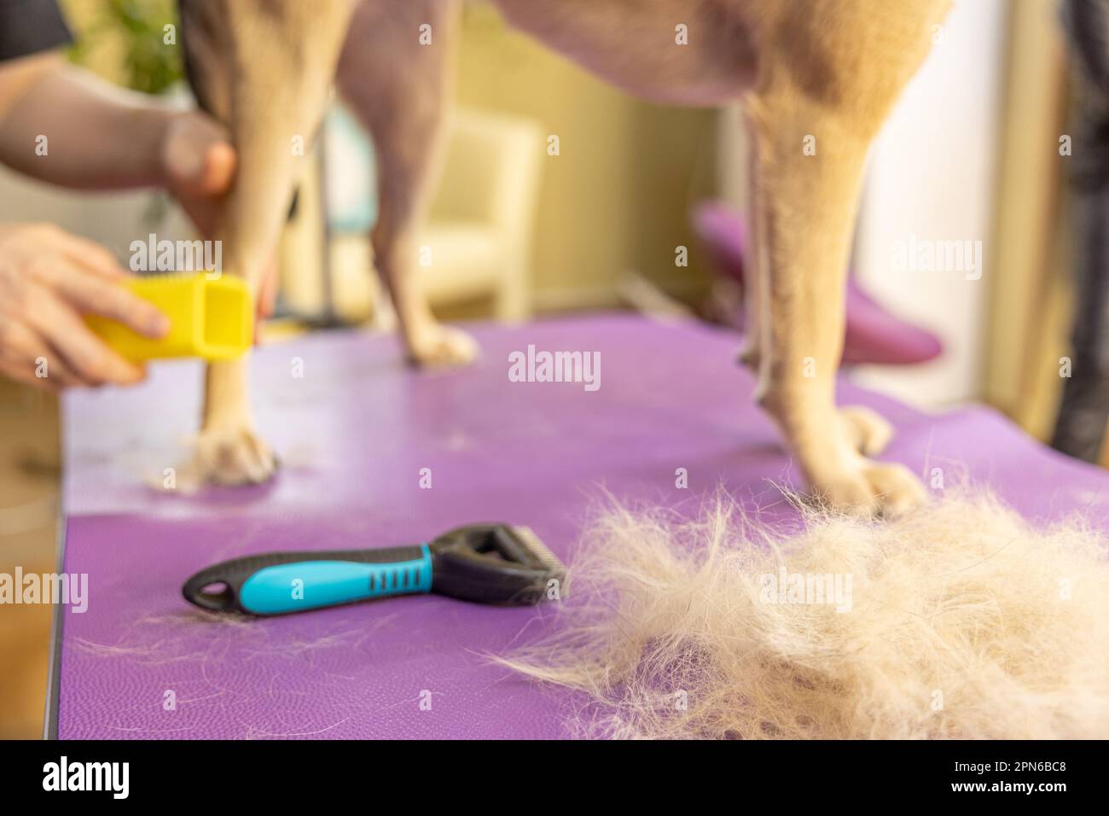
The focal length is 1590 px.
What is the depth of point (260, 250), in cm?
97.1
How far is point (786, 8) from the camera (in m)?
0.836
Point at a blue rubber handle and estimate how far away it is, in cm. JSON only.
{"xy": [331, 584], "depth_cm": 75.8}
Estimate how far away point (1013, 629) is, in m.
0.663
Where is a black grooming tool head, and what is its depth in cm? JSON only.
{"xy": [496, 565], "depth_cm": 76.8}
